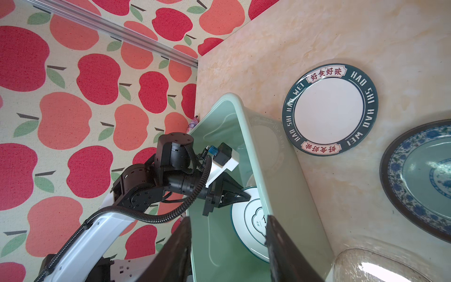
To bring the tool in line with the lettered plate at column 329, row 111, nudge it right.
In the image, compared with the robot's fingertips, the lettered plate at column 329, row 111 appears higher.
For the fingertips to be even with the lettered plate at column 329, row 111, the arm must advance 0.263 m.
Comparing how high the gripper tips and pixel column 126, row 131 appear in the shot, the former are lower.
